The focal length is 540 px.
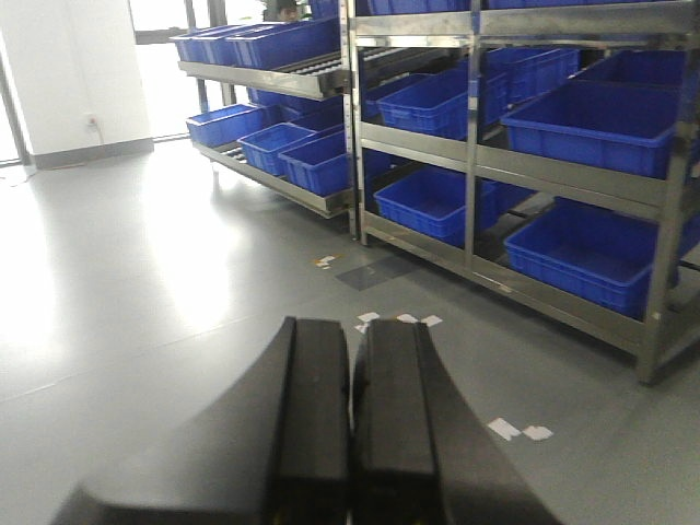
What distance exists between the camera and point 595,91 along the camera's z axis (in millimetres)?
1667

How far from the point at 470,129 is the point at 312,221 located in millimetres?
1200

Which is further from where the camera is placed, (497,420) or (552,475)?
(497,420)

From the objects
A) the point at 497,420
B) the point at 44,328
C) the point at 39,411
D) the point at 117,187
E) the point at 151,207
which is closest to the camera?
the point at 497,420

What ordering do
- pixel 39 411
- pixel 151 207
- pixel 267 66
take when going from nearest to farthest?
pixel 39 411 → pixel 267 66 → pixel 151 207

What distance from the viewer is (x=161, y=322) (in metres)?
1.934

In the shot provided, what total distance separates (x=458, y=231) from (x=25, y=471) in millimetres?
1478

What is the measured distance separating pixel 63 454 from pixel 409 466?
1554 millimetres

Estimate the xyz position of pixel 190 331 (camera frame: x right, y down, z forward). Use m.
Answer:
(-0.519, 0.325, 1.858)

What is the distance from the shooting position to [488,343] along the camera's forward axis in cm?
168.4

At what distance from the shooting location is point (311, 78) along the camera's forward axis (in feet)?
7.454

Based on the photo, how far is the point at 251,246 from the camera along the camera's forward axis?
8.219ft

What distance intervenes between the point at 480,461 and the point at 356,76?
2.192 m

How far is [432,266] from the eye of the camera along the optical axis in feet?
7.226

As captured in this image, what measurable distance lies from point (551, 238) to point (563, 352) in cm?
40.1

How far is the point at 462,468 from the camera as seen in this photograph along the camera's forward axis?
0.071 m

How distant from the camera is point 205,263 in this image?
93.24 inches

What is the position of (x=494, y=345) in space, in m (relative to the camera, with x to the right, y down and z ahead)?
(0.469, 0.333, 1.675)

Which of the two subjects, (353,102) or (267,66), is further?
(267,66)

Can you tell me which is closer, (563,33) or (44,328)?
(563,33)

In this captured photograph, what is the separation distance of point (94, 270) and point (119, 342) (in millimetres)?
667

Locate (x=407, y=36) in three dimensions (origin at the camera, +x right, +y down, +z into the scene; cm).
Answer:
(22.3, -68.8, 186.7)

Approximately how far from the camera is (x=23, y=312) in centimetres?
205.9
